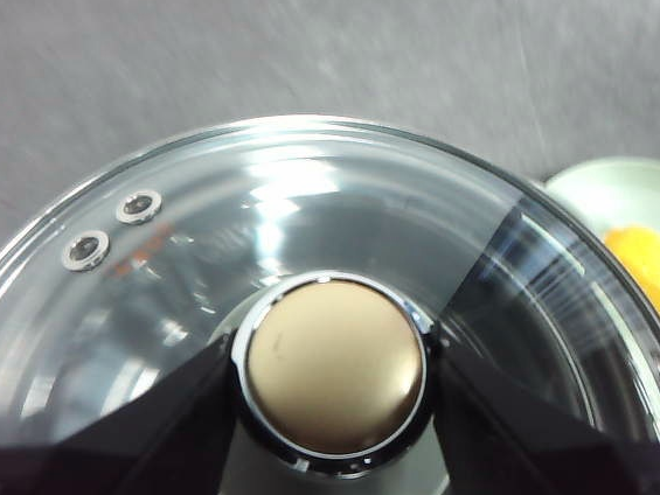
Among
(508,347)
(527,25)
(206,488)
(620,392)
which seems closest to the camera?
(206,488)

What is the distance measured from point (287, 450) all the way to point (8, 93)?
1.484ft

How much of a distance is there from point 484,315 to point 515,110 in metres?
0.31

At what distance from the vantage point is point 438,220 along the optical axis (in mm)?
198

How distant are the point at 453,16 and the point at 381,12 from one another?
2.71 inches

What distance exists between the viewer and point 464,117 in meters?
0.44

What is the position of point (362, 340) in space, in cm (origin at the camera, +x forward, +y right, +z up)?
(10.8, 0.7, -1.9)

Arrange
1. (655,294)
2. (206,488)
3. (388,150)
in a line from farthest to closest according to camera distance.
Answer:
(655,294) → (388,150) → (206,488)

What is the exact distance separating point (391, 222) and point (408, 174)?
0.02m

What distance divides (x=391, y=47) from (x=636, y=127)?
0.719 ft

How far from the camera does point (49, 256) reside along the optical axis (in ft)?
0.59

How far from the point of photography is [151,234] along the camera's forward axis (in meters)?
0.19

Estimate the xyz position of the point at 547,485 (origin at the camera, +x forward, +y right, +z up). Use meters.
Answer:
(0.070, 0.028, -0.031)

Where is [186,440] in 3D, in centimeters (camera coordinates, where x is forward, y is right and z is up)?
(9.0, -2.4, -3.2)

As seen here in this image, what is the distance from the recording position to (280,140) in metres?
0.21

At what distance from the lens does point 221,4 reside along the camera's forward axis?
0.50 m

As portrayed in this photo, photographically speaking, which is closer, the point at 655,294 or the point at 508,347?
the point at 508,347

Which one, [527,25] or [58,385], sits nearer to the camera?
[58,385]

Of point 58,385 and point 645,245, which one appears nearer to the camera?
point 58,385

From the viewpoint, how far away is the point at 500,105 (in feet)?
1.48

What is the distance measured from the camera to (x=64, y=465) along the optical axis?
0.190 feet

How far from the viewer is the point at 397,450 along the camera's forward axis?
102 mm

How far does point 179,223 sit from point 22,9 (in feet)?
1.39
